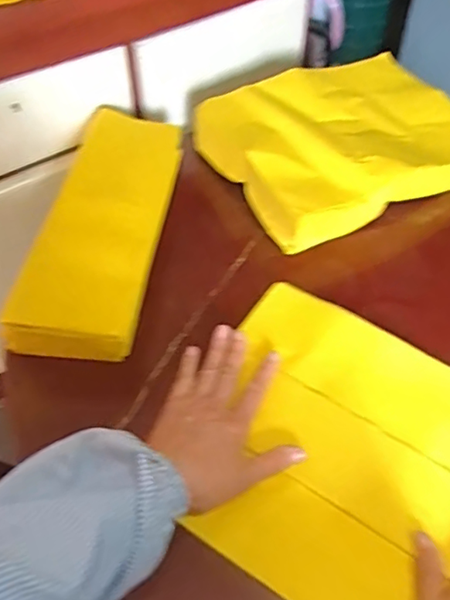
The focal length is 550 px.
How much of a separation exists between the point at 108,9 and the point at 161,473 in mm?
568

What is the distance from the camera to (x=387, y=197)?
26.62 inches

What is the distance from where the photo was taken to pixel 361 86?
80.2 centimetres

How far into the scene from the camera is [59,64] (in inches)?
27.56

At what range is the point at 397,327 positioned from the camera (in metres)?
0.63

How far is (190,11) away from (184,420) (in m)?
0.58

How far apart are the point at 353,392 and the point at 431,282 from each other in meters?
0.20

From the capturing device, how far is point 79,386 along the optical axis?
1.11 m

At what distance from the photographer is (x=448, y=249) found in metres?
0.70

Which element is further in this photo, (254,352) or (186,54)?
(186,54)

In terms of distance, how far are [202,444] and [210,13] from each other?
0.63 meters

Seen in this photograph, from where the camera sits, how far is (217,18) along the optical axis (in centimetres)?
79.8

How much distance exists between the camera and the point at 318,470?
20.32 inches

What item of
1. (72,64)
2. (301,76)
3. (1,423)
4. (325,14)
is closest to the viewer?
(72,64)

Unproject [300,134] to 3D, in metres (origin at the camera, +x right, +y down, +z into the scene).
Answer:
(0.100, -0.219, 0.708)

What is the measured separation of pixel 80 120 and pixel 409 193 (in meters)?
0.47

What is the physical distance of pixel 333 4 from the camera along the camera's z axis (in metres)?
1.45

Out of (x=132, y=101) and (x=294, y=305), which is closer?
(x=294, y=305)

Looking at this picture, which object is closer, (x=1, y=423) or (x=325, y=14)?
(x=1, y=423)

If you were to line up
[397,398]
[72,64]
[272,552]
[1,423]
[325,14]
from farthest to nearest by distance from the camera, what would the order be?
[325,14] → [1,423] → [72,64] → [397,398] → [272,552]

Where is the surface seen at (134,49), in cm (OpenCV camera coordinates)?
(-12.8, -35.5, 76.1)

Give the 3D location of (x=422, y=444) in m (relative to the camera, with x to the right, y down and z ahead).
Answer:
(0.193, 0.140, 0.538)

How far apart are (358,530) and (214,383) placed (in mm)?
181
